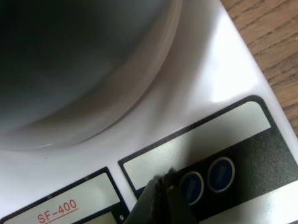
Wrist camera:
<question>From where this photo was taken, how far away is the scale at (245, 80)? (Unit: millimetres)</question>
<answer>88 millimetres</answer>
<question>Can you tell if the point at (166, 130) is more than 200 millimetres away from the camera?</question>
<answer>No</answer>
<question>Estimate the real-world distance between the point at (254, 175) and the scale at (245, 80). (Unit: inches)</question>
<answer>1.6 inches</answer>
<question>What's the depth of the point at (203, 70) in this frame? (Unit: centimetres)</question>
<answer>9.2 centimetres</answer>
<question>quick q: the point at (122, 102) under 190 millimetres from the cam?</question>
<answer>Yes</answer>
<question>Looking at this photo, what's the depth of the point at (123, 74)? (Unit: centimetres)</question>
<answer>9.2 centimetres</answer>
